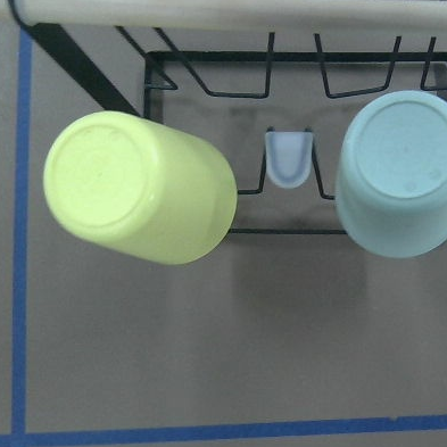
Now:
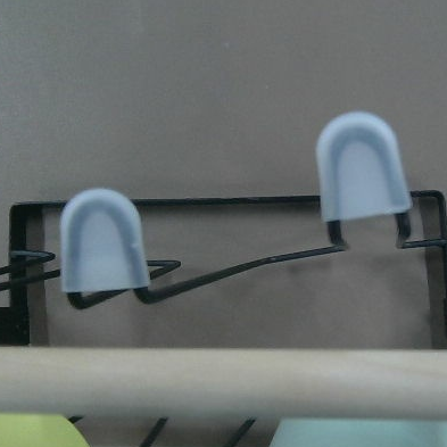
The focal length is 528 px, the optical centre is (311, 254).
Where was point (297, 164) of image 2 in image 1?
[350, 35]
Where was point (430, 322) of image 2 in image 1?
hidden
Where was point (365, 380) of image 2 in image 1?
[436, 8]
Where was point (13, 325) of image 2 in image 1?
hidden
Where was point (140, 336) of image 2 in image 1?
[234, 149]
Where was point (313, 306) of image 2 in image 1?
hidden
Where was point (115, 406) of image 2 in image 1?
[317, 18]
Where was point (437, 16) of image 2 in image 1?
out of view
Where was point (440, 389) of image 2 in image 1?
out of view
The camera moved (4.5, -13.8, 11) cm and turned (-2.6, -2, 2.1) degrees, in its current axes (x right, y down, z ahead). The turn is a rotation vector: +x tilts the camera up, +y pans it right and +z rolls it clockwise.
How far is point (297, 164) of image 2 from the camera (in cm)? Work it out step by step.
Match in image 1: (350, 35)
Lens distortion: small
Without the rotation = (350, 35) rotated by (2.6, 2, -2.1) degrees = (361, 4)
Disparity in y = 4 − 164 = -160 px
Pixels from centre = 4 − 254 = -250 px
Depth = (focal length × move down − pixels from centre × move ahead) ÷ disparity = (528 × (-13.8) − (-250) × 11) ÷ (-160) = (-7286.4 − (-2750)) ÷ (-160) = -4536.4 ÷ (-160) = 28.4 cm
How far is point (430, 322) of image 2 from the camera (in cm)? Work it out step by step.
Match in image 1: hidden, so can't triangulate
Depth by eye ≈ 27.4 cm
